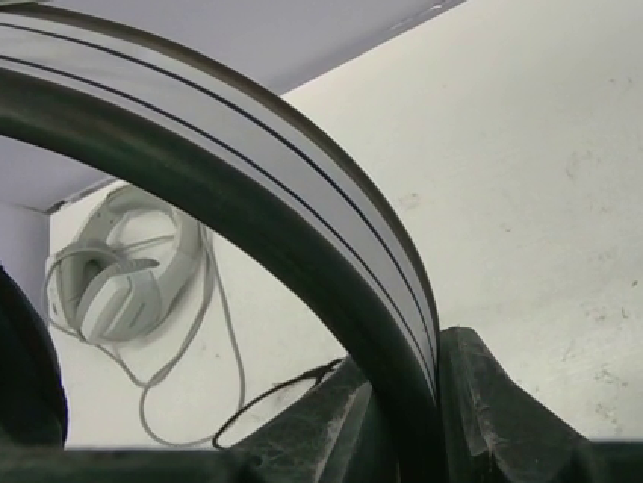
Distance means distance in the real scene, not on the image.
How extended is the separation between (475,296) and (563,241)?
100 mm

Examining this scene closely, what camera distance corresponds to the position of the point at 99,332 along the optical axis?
822mm

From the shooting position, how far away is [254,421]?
74.7 centimetres

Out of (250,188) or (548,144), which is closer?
(250,188)

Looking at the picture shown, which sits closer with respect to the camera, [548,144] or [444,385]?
[444,385]

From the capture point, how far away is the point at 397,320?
9.6cm

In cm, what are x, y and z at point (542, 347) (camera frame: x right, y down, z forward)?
(19.9, 9.6, 57.0)

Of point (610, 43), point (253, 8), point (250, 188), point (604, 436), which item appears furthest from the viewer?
point (253, 8)

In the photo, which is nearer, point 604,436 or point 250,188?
point 250,188

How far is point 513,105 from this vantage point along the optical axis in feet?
2.137

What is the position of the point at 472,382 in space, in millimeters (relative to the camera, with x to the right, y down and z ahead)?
(23, 21, 97)

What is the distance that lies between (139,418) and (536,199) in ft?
1.818

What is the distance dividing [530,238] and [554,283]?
0.052 meters

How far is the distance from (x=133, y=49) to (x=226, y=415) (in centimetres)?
71.5

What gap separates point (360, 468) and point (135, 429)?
33.07 inches

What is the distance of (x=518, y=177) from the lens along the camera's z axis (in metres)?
0.627

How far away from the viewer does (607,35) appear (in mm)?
607

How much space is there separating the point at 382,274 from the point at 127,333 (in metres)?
0.787

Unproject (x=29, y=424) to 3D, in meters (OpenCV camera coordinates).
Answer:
(-0.068, 0.044, 0.168)

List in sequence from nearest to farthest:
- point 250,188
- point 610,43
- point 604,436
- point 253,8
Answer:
1. point 250,188
2. point 604,436
3. point 610,43
4. point 253,8

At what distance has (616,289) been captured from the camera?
54.3 centimetres

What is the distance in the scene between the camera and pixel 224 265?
83.4 centimetres

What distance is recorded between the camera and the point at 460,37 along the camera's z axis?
2.333ft
